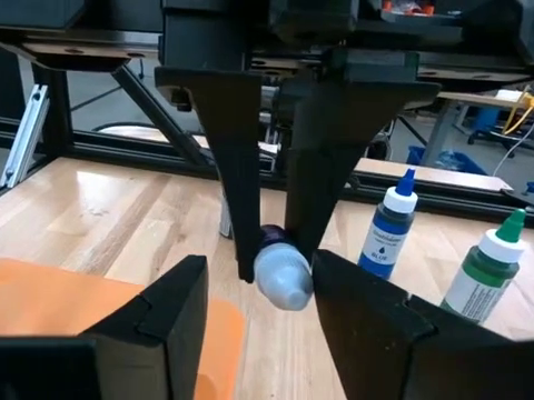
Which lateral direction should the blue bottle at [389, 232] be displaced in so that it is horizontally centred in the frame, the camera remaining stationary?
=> Left.
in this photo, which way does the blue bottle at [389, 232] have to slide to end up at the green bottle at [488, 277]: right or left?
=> Right.
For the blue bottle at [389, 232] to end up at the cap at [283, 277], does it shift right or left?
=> Left.
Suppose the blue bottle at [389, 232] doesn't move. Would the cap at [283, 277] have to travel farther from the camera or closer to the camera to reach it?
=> Farther.
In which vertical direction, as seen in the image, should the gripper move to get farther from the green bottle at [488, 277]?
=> Up.
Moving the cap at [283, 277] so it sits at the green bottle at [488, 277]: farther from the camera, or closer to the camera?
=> Farther.
